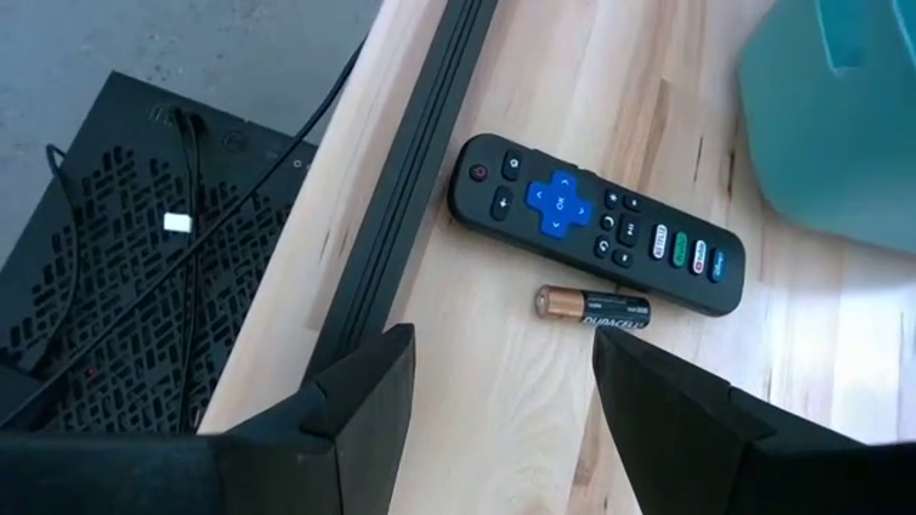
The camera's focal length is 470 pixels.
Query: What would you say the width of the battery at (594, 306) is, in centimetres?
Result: That'd be about 1.4 centimetres.
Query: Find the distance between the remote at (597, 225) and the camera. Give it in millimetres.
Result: Around 189 millimetres.
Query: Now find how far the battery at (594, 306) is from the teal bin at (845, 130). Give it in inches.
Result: About 4.6 inches, straight-line.
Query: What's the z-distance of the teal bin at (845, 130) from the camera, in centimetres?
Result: It's roughly 17.7 centimetres from the lens.
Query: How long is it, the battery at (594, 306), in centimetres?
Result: Somewhere around 5.1 centimetres.
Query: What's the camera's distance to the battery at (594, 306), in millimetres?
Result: About 189 millimetres.
